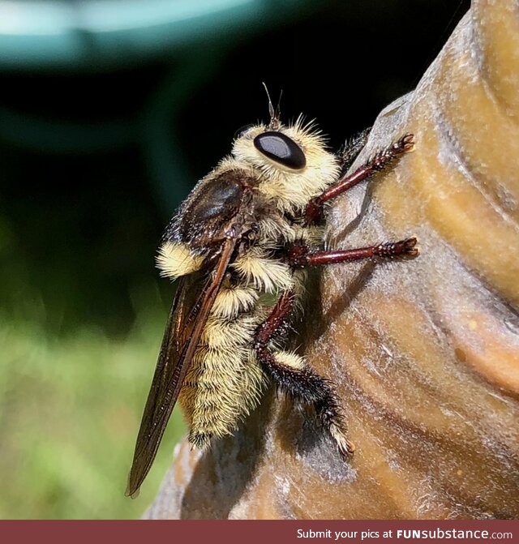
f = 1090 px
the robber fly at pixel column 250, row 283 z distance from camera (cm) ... 7
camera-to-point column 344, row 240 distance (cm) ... 6
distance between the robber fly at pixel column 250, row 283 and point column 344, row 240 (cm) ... 1
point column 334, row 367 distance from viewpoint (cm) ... 6
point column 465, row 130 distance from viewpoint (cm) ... 5
